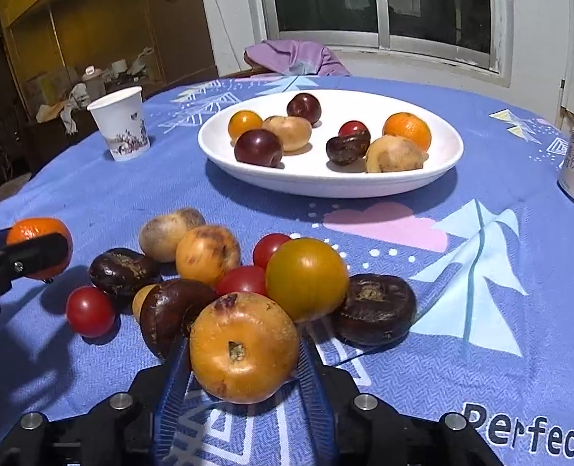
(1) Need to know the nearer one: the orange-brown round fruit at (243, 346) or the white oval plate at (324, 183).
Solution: The orange-brown round fruit is in front.
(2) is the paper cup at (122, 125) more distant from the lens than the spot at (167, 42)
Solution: no
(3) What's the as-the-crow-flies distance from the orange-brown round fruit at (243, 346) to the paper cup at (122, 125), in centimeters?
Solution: About 33.2 cm apart.
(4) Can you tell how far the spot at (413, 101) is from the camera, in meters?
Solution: The depth is 0.457 m.
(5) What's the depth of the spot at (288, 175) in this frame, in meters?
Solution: It's roughly 0.200 m from the lens.
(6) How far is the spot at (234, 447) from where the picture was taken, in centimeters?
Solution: Looks like 10.7 cm.
